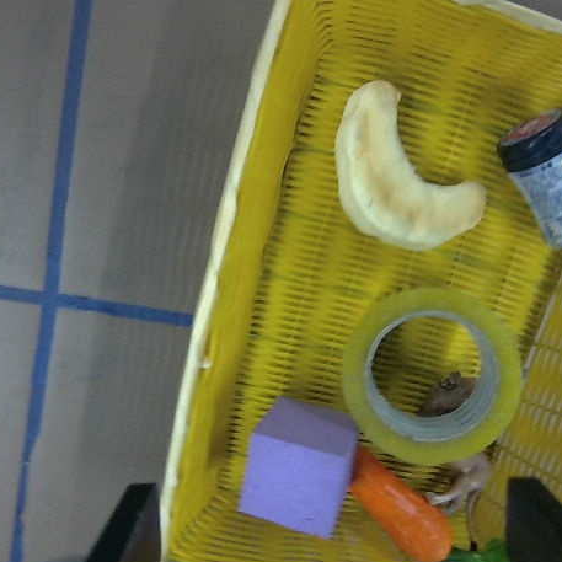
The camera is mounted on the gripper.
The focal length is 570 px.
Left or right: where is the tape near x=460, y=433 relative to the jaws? For the tape near x=460, y=433, it's right.
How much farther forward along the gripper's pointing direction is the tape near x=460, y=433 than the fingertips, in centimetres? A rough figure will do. 19 centimetres or so.
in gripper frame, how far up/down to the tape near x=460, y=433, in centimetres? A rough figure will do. Move the gripper 5 centimetres down.
